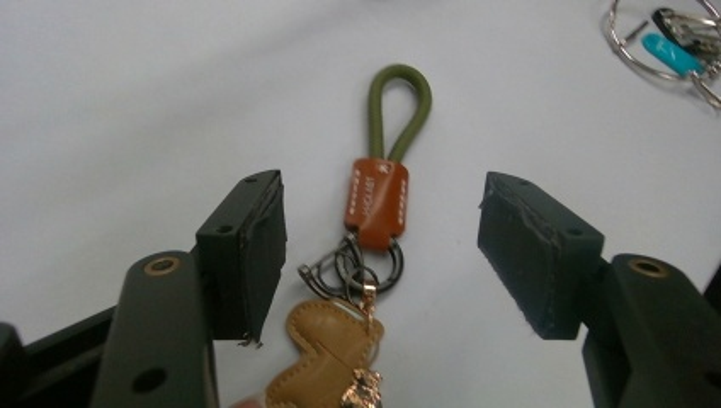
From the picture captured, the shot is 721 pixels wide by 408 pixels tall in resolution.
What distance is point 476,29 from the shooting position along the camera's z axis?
0.233 meters

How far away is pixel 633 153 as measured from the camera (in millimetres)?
223

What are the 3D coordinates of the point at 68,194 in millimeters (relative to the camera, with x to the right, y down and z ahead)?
(-108, -4, 136)

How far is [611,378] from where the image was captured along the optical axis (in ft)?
0.207

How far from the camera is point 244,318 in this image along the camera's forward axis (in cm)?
7.8

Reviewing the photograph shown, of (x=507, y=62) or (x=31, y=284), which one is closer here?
(x=31, y=284)

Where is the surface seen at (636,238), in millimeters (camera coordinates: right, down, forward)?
(149, 19, 197)

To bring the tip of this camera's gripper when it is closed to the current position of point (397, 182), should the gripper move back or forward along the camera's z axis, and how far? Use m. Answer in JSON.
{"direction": "forward", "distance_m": 0.054}

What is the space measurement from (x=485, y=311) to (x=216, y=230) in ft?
0.409

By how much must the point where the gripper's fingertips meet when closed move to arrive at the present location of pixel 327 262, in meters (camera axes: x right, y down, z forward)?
(-0.018, 0.028, 0.042)

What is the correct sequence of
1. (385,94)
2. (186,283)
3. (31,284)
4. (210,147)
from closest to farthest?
(186,283)
(31,284)
(210,147)
(385,94)

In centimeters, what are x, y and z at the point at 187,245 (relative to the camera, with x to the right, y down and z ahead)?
(-6.5, 1.6, 13.9)

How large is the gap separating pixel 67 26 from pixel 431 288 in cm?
19.8

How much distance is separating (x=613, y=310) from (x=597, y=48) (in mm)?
261

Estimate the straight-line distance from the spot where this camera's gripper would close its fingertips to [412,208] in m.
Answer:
0.066

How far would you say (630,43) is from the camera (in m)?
0.270

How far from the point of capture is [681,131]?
0.798 ft

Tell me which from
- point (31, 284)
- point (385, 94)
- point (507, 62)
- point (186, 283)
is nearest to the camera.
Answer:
point (186, 283)

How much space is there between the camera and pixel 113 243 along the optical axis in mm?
133

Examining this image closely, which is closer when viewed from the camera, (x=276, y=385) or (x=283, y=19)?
(x=276, y=385)

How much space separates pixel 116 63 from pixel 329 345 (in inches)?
5.98

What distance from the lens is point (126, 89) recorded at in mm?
159

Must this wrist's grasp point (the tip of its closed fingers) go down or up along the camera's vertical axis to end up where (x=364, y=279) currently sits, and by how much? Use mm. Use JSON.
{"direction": "down", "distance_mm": 35}

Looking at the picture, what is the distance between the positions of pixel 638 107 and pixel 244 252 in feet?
0.907

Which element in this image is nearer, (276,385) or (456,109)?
(276,385)

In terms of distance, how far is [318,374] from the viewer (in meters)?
0.127

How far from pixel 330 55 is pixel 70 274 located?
0.150 meters
